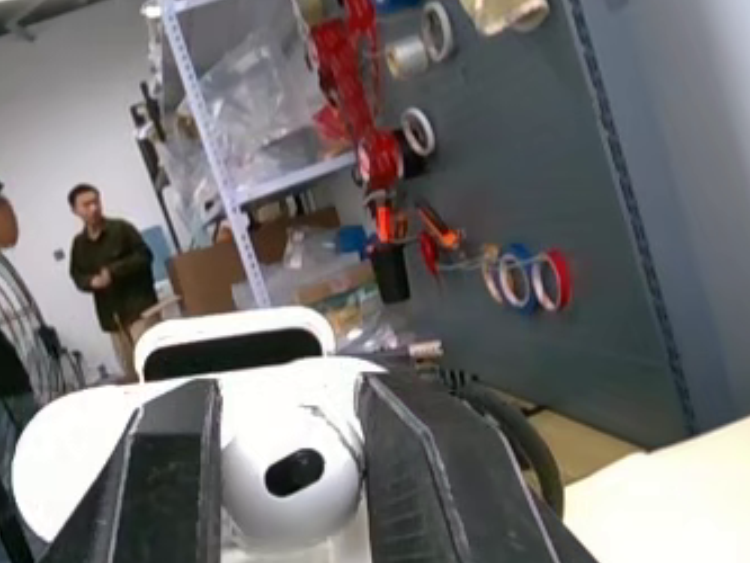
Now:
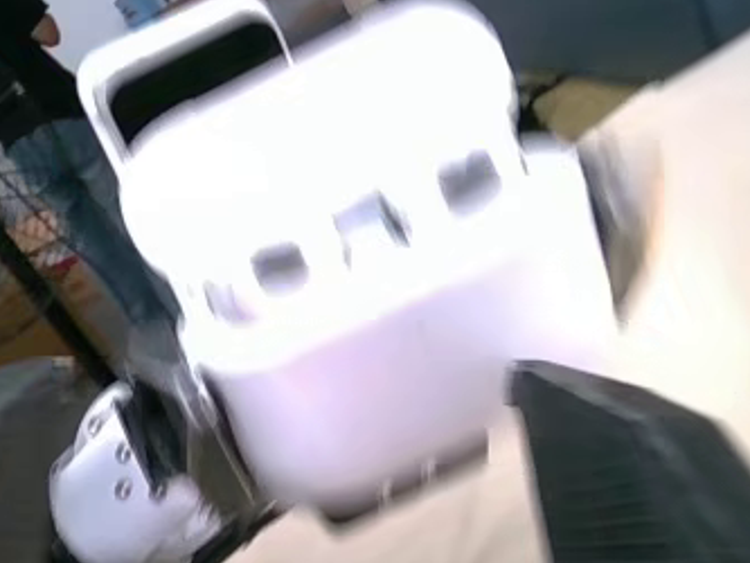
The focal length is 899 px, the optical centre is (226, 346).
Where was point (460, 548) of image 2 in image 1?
out of view
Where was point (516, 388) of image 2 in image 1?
on the gripper
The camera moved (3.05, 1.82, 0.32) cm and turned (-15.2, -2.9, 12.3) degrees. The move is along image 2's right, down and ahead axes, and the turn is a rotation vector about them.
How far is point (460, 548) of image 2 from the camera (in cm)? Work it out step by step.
Same point in image 1: out of view, so can't triangulate
Depth by eye ≈ 35.9 cm
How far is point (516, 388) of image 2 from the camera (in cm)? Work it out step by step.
Same point in image 1: it moves with the camera, so can't triangulate
Depth by eye ≈ 10.6 cm
